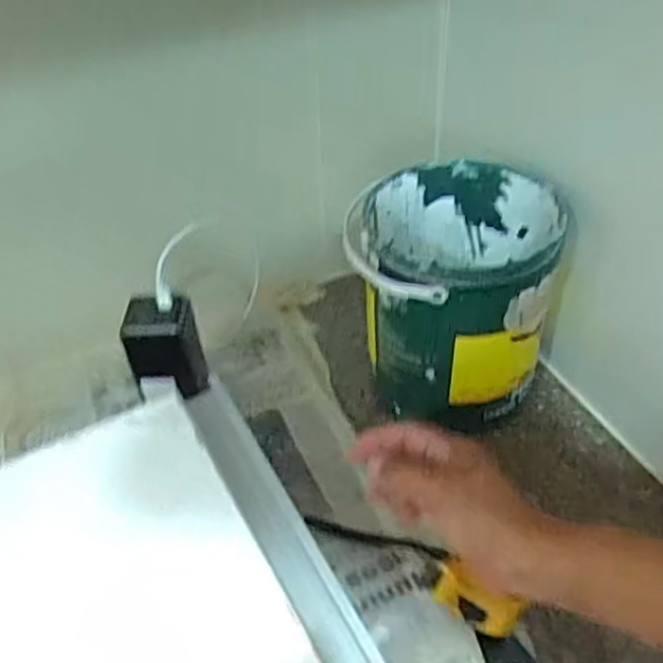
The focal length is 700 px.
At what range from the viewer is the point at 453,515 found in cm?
44.7

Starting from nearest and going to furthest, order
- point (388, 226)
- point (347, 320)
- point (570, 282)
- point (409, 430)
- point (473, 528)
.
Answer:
point (473, 528), point (409, 430), point (570, 282), point (388, 226), point (347, 320)

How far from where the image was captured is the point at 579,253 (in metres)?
0.589

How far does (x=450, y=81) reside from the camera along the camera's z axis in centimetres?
59.6

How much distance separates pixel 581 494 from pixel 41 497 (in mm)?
441

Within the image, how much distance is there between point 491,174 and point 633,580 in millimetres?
377

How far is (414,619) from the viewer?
0.512 metres

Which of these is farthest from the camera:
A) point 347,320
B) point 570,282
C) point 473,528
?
point 347,320

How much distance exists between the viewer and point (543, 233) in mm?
649

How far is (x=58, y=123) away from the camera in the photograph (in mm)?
964

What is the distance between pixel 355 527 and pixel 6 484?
268 millimetres

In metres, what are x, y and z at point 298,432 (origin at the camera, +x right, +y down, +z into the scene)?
(-0.031, 0.095, 0.662)

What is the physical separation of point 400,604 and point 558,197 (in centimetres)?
35.2

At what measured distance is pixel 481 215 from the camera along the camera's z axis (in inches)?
26.96

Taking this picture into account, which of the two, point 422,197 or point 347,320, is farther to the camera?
point 347,320

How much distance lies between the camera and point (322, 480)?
2.037 feet

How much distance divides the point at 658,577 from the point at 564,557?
0.051m

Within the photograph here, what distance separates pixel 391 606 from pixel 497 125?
43.5 cm

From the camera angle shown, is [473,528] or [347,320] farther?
[347,320]

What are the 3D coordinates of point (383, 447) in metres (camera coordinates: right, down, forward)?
(0.037, 0.084, 0.508)

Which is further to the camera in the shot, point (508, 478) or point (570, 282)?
point (570, 282)

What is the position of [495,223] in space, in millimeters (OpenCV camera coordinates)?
(160, -105, 687)

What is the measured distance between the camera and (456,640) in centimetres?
49.8
